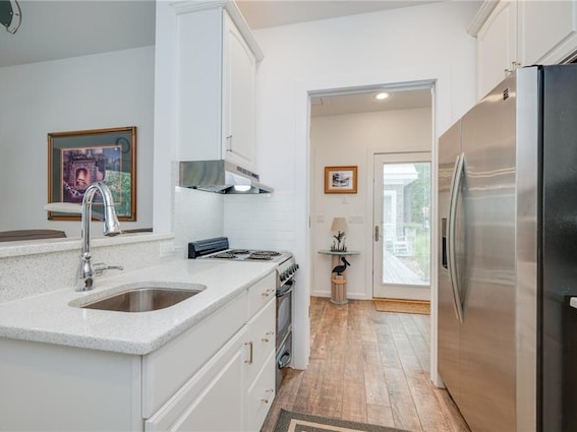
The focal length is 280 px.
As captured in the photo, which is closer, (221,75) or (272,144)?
(221,75)

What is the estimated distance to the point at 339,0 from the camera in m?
2.05

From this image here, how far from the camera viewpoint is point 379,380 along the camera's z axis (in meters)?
2.06

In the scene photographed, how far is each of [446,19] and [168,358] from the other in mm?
2695

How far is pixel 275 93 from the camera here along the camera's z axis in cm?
233

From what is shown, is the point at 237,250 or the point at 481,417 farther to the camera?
the point at 237,250

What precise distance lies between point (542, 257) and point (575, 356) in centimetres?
38

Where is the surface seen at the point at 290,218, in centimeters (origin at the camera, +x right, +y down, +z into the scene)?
(2, 2, 227)

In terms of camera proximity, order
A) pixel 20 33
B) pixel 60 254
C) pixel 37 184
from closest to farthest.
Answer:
1. pixel 60 254
2. pixel 20 33
3. pixel 37 184

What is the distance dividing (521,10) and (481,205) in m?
1.09

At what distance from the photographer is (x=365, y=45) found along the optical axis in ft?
7.16

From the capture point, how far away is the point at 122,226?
2.74 metres

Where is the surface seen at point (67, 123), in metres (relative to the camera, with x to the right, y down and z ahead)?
(-2.28, -0.95, 2.87)

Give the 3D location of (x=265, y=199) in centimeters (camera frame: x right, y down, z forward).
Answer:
(-20, -14, 233)

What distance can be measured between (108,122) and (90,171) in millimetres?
520

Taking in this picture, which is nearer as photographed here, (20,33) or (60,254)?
(60,254)

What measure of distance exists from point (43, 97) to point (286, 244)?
3.04 metres

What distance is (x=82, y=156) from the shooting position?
2782 millimetres

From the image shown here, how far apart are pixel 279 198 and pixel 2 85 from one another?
3.38m

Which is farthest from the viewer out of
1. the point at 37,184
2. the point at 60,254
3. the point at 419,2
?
the point at 37,184

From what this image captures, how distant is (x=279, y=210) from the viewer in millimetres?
2297

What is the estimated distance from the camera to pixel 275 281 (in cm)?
167

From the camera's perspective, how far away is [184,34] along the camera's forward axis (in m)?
1.78
